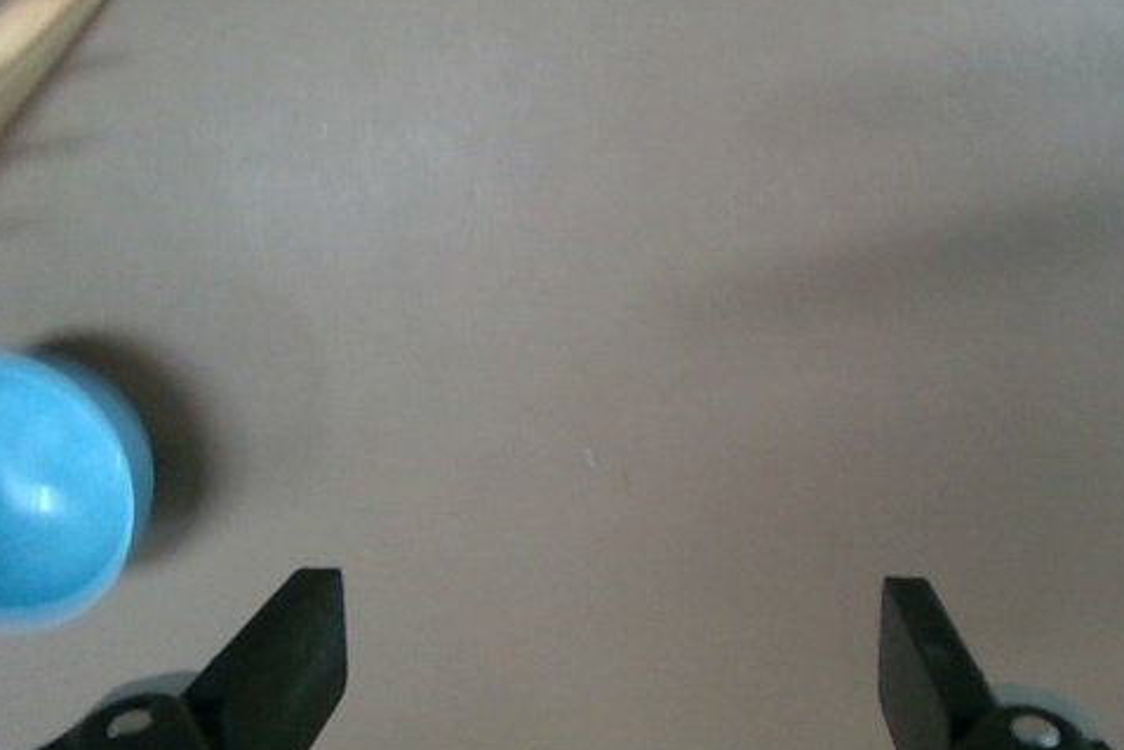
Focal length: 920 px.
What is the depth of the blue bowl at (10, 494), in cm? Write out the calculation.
True size ≈ 13.6 cm
Opposite edges: (34, 358), (34, 628)
Size in pixels = 628 - 358 = 270 px
Distance = focal length · true size / size in pixels = 920 · 13.6 / 270 = 46.3 cm
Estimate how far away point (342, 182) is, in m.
0.46
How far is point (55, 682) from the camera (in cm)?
50.6
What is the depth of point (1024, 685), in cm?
50.9
